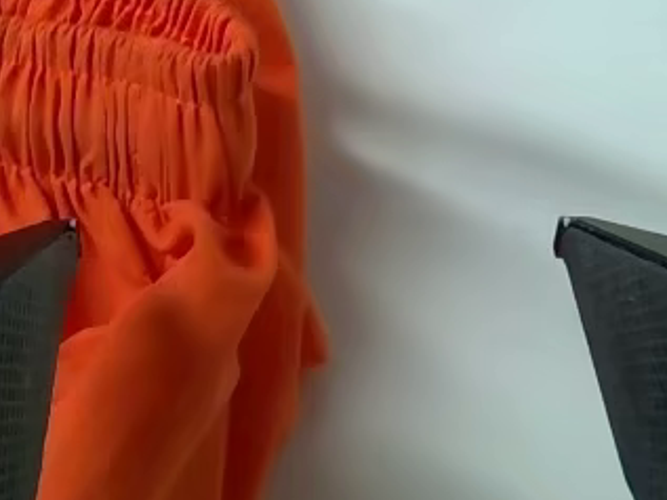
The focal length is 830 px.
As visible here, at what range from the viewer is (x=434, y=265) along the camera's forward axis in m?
0.165

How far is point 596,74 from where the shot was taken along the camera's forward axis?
0.567ft

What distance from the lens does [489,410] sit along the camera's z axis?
15.1 centimetres

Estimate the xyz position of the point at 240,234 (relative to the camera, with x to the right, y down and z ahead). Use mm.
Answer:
(-14, -2, 127)

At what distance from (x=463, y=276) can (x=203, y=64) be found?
6.8 centimetres

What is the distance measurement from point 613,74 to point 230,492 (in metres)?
0.110

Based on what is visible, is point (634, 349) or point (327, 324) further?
point (327, 324)

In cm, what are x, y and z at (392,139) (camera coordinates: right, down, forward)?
(1.2, -2.4, 17.8)

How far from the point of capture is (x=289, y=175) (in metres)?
0.146

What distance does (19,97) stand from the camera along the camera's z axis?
13.8 cm

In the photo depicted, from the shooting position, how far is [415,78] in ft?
0.601

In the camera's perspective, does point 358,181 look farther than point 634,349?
Yes

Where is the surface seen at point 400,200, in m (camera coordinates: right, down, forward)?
(0.013, -0.010, 0.172)

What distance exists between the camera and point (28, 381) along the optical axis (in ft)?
0.266

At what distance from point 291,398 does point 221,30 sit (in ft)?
0.198

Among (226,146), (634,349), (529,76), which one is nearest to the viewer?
(634,349)

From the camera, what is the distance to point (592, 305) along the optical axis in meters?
0.102

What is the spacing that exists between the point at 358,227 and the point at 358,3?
60mm

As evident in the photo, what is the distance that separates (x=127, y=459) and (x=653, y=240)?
72 mm

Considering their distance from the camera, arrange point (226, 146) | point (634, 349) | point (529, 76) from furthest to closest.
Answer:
point (529, 76) > point (226, 146) > point (634, 349)

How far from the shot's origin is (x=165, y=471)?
11.9 centimetres

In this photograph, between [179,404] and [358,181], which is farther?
[358,181]

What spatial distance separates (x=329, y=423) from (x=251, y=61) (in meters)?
0.070
